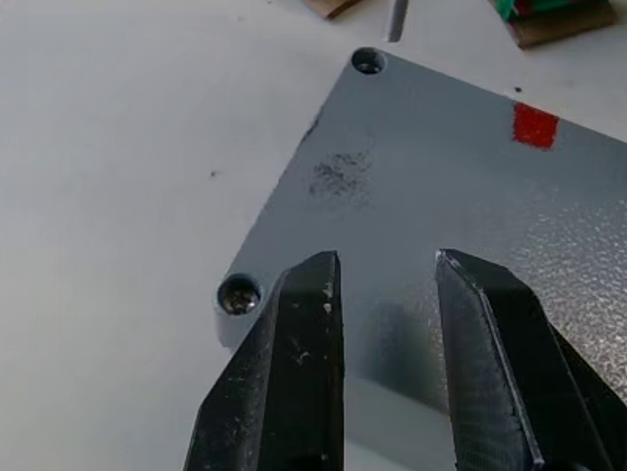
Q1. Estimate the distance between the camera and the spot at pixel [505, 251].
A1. roughly 0.119 metres

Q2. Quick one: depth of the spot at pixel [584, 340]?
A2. roughly 0.110 metres

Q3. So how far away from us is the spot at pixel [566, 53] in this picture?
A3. roughly 0.216 metres

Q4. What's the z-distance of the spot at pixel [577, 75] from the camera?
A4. roughly 0.211 metres

